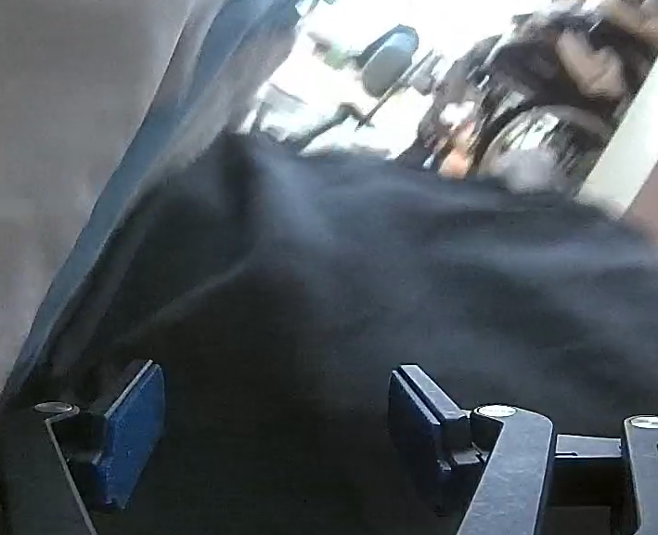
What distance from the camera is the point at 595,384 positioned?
0.213 m

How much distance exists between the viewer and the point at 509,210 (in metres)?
0.287

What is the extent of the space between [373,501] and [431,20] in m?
2.732

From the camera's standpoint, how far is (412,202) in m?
0.275

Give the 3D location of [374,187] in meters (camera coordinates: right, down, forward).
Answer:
(0.019, -0.033, 0.282)

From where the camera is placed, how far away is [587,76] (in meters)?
1.907

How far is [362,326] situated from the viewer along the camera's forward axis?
0.206 meters

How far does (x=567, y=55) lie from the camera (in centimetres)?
192.5

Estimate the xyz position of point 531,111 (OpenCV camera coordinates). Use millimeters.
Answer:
(636, -476, 2066)

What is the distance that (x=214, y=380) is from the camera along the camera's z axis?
0.607ft

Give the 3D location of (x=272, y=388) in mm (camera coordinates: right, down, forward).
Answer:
(-15, 33, 186)

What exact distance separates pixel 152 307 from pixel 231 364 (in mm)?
28

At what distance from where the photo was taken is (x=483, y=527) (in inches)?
2.95

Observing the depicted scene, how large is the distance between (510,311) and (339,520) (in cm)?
9.6

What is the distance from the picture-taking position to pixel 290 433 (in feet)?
0.597

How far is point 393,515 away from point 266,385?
4.9 centimetres
